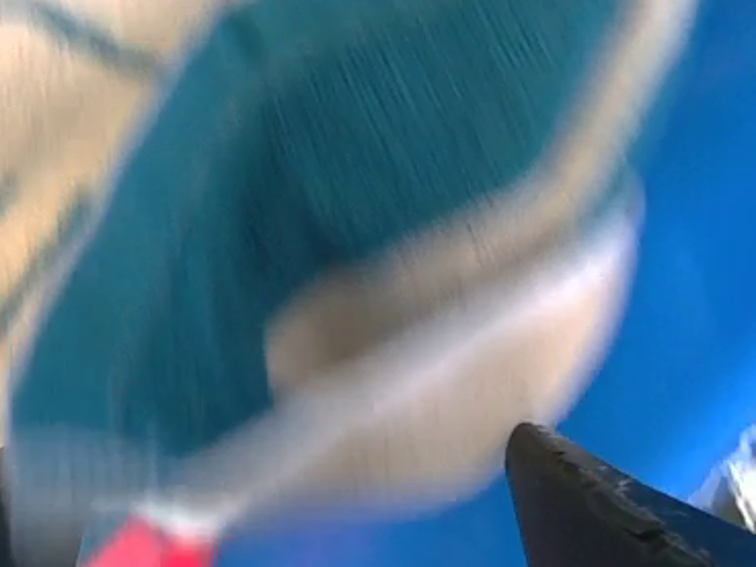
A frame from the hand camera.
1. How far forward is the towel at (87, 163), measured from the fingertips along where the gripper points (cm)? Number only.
5.1
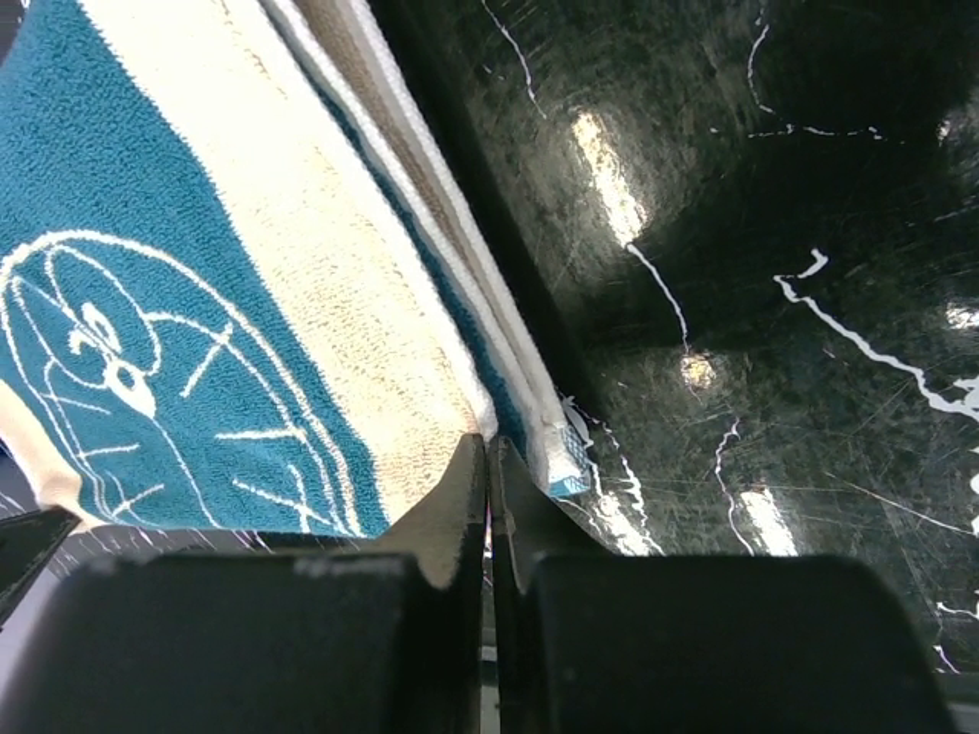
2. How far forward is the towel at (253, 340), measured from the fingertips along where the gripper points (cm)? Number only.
4.3
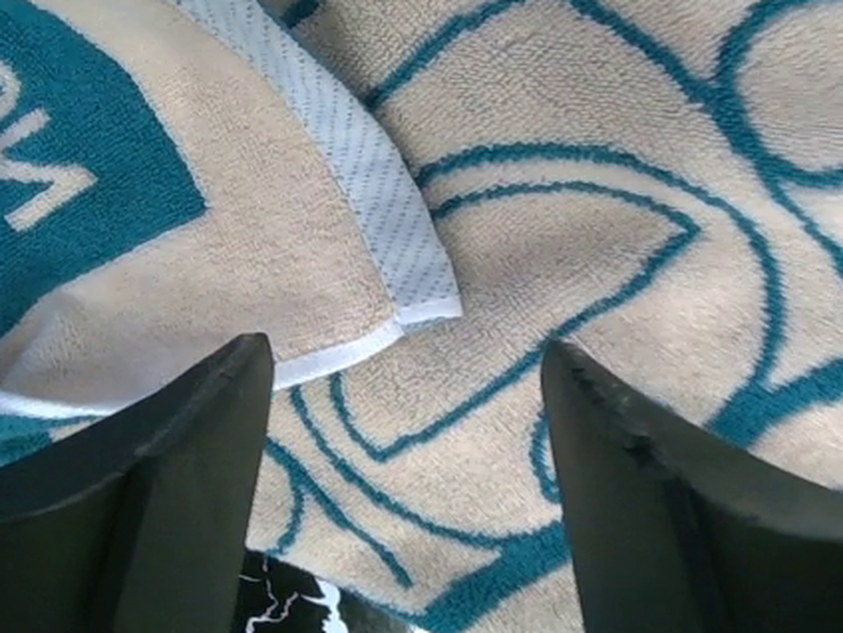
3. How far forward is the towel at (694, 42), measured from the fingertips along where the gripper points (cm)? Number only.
6.2
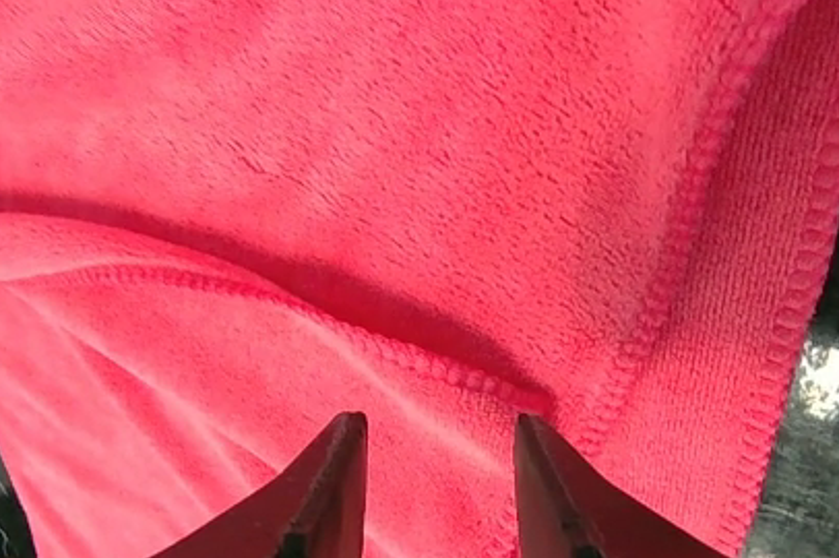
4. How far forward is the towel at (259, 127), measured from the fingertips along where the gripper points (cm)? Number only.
6.9
